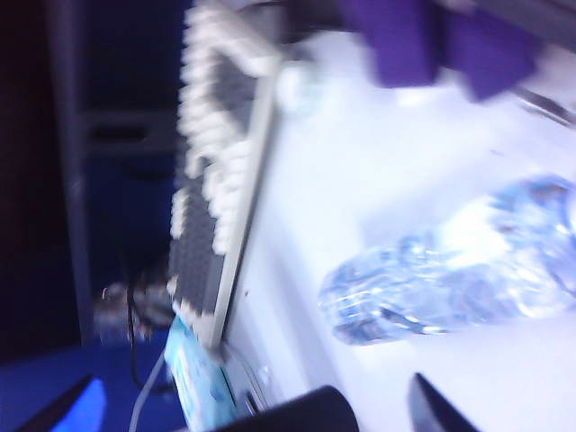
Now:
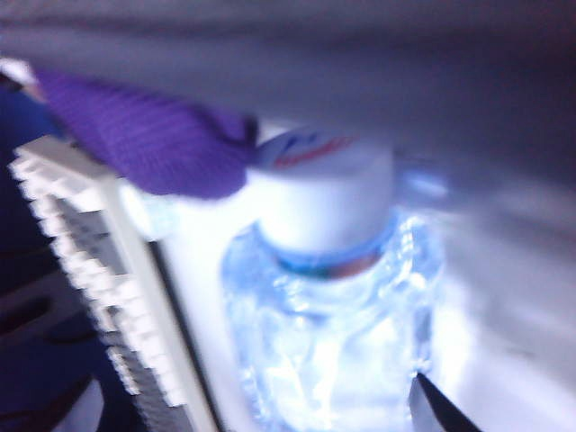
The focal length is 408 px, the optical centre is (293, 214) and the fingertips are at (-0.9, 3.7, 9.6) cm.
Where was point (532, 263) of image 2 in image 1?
out of view
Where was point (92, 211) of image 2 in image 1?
[252, 77]
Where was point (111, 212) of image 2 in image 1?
[267, 83]
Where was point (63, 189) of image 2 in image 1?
[235, 49]
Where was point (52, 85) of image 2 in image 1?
out of view
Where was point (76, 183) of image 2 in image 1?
[252, 49]
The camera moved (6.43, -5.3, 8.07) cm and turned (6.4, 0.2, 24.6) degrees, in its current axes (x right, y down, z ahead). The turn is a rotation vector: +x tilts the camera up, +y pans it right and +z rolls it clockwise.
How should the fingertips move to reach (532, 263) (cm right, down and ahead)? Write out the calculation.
Same point in image 1: out of view, so can't triangulate
Depth by eye ≈ 9.1 cm
Right of the camera = (x - centre x) × depth / focal length = (532 - 293) × 9.1 / 408 = 5.3 cm
Down from the camera = (y - centre y) × depth / focal length = (263 - 214) × 9.1 / 408 = 1.1 cm
From the fingertips = (right, down, depth) - fingertips = (5.3, 1.1, 9.1) - (-0.9, 3.7, 9.6) = (6.2, -2.6, -0.5) cm
Would closing now pinch that exact spot? no
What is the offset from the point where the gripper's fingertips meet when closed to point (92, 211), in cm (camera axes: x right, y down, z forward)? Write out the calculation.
Same point in image 1: (252, 77)
Lens distortion: small
With the camera's turn undone = (252, 77) rotated by (-6.4, -0.2, -24.6) degrees = (209, 153)
Parallax in x = 209 - 92 = 117 px
Pixels from centre = 209 - 293 = -84 px
Depth = (focal length × move right - pixels from centre × move ahead) / parallax = (408 × 6.43 - (-84) × 8.07) / 117 = (2623.44 - (-677.88)) / 117 = 3301.32 / 117 = 28.2 cm
Right of the camera = (x - centre x) × depth / focal length = (92 - 293) × 28.2 / 408 = -13.9 cm
Down from the camera = (y - centre y) × depth / focal length = (211 - 214) × 28.2 / 408 = -0.2 cm
From the fingertips = (right, down, depth) - fingertips = (-13.9, -0.2, 28.2) - (-0.9, 3.7, 9.6) = (-13.0, -3.9, 18.6) cm
Would closing now pinch that exact spot? no
